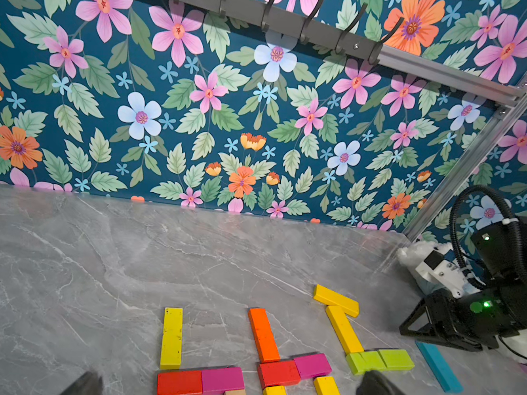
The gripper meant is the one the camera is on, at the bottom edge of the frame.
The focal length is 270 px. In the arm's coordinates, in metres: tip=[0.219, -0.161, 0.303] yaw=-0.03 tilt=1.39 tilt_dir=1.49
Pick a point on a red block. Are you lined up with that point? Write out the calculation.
Red block: at (176, 384)
Where the gripper would land, going straight down: below the picture
Gap right in the picture ≈ -0.008 m
Gap up in the picture ≈ 0.123 m
Picture right, in the arm's axes = (cos(yaw), sin(yaw)) = (cos(-0.03), sin(-0.03)) = (1.000, -0.030)
Picture up, in the arm's axes = (-sin(yaw), cos(yaw)) = (0.030, 1.000)
Move = gap right × picture right + gap up × picture up = -0.008 × (1.000, -0.030) + 0.123 × (0.030, 1.000) = (-0.004, 0.123) m
New position = tip + move = (0.219, -0.161) + (-0.004, 0.123) = (0.215, -0.038) m
Distance to move = √((-0.004)² + 0.123²) = 0.123 m
Lined up (within 0.02 m)? 0.123 ≥ 0.02, so no
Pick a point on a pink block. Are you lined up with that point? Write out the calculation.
Pink block: at (223, 379)
Where the gripper would land, going straight down: below the picture
Gap right in the picture ≈ 0.058 m
Gap up in the picture ≈ 0.138 m
Picture right, in the arm's axes = (cos(yaw), sin(yaw)) = (cos(-0.03), sin(-0.03)) = (1.000, -0.030)
Picture up, in the arm's axes = (-sin(yaw), cos(yaw)) = (0.030, 1.000)
Move = gap right × picture right + gap up × picture up = 0.058 × (1.000, -0.030) + 0.138 × (0.030, 1.000) = (0.062, 0.136) m
New position = tip + move = (0.219, -0.161) + (0.062, 0.136) = (0.281, -0.025) m
Distance to move = √(0.062² + 0.136²) = 0.149 m
Lined up (within 0.02 m)? 0.149 ≥ 0.02, so no
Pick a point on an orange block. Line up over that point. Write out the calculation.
Orange block: at (258, 316)
Where the gripper would land, going straight down: below the picture
Gap right in the picture ≈ 0.115 m
Gap up in the picture ≈ 0.244 m
Picture right, in the arm's axes = (cos(yaw), sin(yaw)) = (cos(-0.03), sin(-0.03)) = (1.000, -0.030)
Picture up, in the arm's axes = (-sin(yaw), cos(yaw)) = (0.030, 1.000)
Move = gap right × picture right + gap up × picture up = 0.115 × (1.000, -0.030) + 0.244 × (0.030, 1.000) = (0.122, 0.241) m
New position = tip + move = (0.219, -0.161) + (0.122, 0.241) = (0.341, 0.080) m
Distance to move = √(0.122² + 0.241²) = 0.270 m
Already lined up (within 0.02 m)? 0.270 ≥ 0.02, so no
